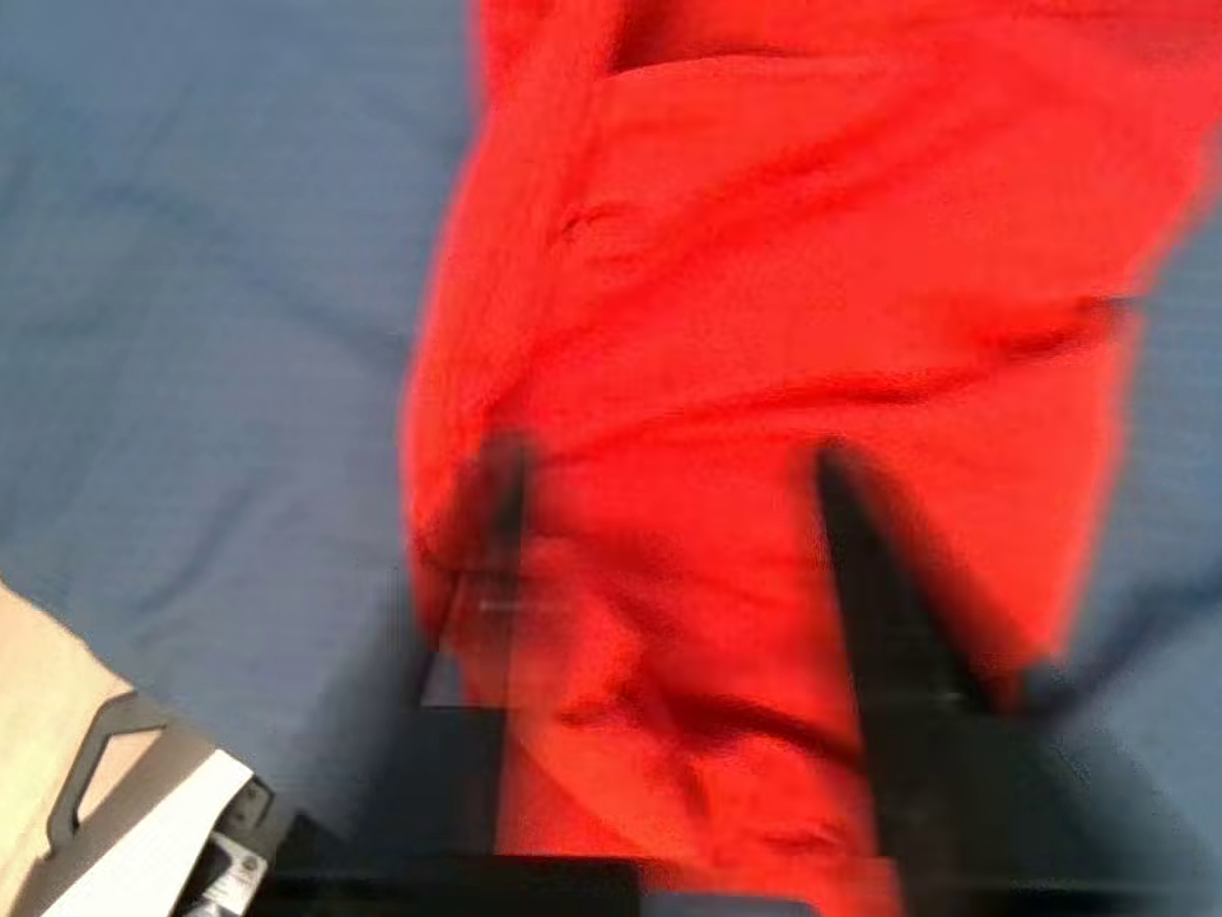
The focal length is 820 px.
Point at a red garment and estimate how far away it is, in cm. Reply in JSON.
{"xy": [825, 205], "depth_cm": 17.4}
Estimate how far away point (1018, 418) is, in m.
0.18
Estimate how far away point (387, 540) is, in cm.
24.7
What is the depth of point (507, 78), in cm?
17.7
